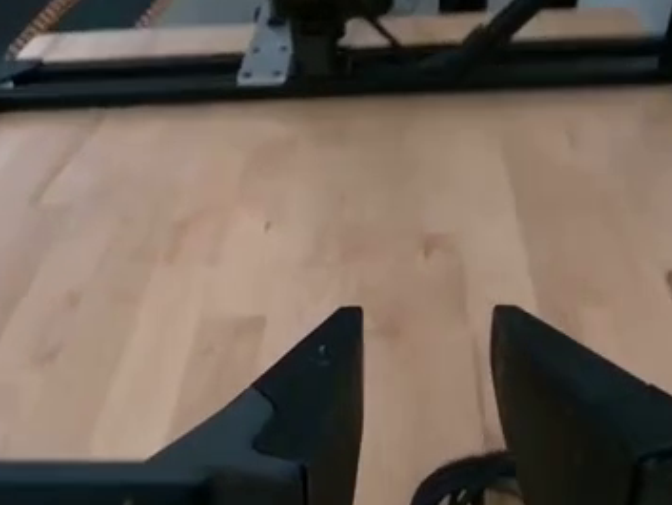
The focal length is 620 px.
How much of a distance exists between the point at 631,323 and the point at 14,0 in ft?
11.065

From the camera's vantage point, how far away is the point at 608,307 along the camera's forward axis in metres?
0.412

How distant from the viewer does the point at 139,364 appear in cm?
41.9

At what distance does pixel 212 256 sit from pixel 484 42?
337 millimetres

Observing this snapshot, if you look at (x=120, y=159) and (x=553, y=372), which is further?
(x=120, y=159)

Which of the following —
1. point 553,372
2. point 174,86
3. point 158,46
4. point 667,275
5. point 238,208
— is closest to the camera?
point 553,372

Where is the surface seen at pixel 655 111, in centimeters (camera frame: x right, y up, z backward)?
(30.4, 13.4, -56.5)

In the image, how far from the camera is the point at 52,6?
2.916m

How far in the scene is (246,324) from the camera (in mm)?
433

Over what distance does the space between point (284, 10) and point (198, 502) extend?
606 mm

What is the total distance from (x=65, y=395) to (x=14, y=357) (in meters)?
0.057

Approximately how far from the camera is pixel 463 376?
15.21 inches

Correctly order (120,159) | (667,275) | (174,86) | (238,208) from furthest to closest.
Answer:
1. (174,86)
2. (120,159)
3. (238,208)
4. (667,275)

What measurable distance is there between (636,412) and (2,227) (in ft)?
1.854

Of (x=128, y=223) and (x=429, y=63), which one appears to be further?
(x=429, y=63)

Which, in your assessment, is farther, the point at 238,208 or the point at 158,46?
the point at 158,46

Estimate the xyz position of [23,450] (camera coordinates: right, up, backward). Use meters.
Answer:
(-0.187, -0.119, -0.382)

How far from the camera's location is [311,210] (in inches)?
20.14

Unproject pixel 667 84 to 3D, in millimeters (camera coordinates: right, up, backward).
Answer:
(332, 168, -593)

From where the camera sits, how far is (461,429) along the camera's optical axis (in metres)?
0.362

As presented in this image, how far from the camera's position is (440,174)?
0.528 metres

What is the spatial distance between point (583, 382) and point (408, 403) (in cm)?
31.5

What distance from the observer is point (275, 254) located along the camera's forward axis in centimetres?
47.9
